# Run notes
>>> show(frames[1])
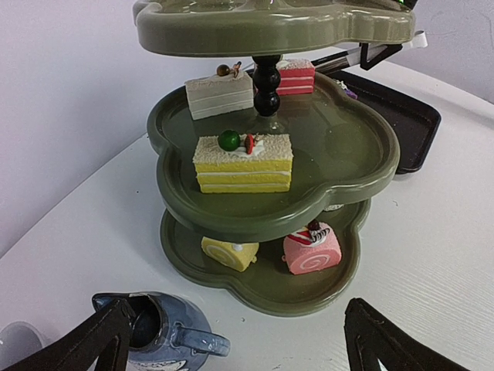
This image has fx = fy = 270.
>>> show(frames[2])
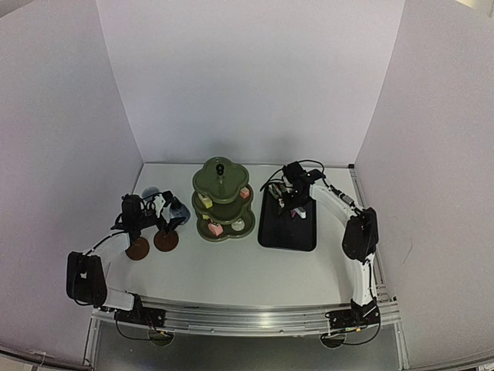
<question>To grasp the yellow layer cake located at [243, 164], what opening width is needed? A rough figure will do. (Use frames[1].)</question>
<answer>4 cm</answer>
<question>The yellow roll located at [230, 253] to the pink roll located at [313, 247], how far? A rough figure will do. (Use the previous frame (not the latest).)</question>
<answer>8 cm</answer>
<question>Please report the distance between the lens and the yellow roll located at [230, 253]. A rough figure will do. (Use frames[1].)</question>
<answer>26 cm</answer>
